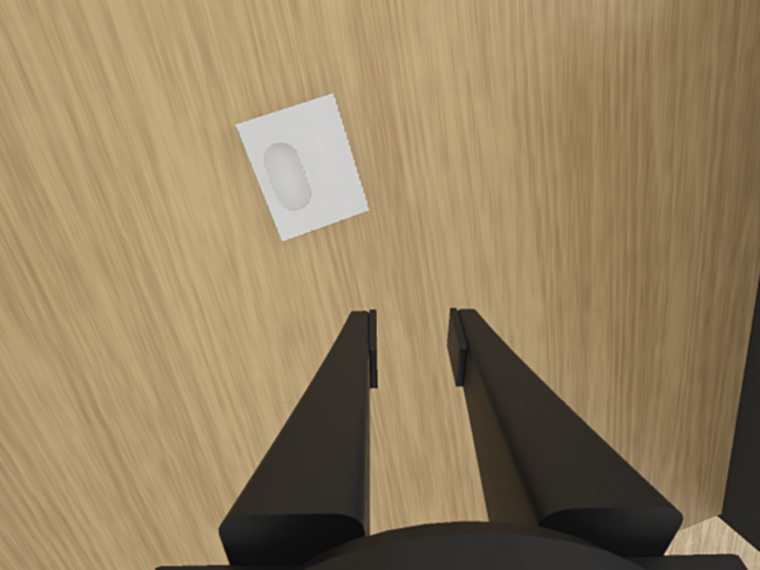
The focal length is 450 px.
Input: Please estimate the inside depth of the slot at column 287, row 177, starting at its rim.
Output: 6 mm
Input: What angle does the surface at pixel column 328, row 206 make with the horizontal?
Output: 0 deg
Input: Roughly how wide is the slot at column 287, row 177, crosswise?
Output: 31 mm
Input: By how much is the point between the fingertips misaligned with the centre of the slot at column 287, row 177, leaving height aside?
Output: 18 mm
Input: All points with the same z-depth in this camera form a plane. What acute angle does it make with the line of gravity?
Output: 66 deg
